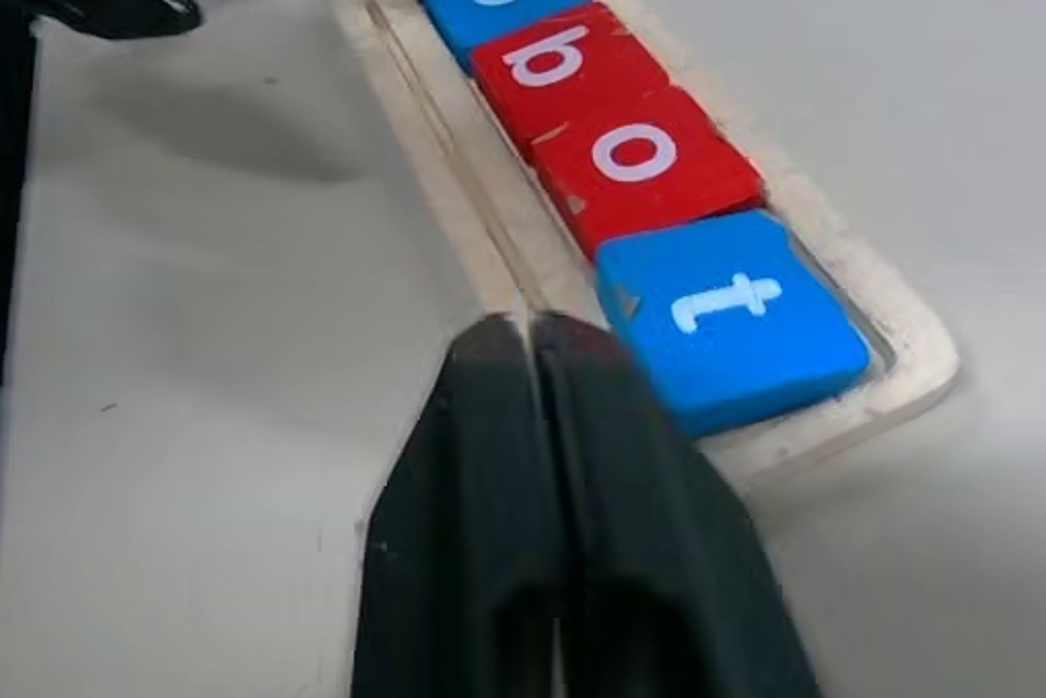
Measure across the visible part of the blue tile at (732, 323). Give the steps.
Physical span ~ 3.2 cm
Opposite edges: (668, 228), (790, 409)
Span in pixels = sqrt((790 - 668)**2 + (409 - 228)**2) = 218 px
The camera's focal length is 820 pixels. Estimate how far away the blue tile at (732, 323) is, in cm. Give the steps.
Distance from the camera = focal length * physical span / span in pixels = 820 * 3.2 / 218 = 12.0 cm
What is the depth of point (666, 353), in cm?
11.3
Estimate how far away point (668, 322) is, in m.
0.117
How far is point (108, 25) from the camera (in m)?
0.126
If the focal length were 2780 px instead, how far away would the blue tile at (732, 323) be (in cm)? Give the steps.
Distance from the camera = focal length * physical span / span in pixels = 2780 * 3.2 / 218 = 40.8 cm
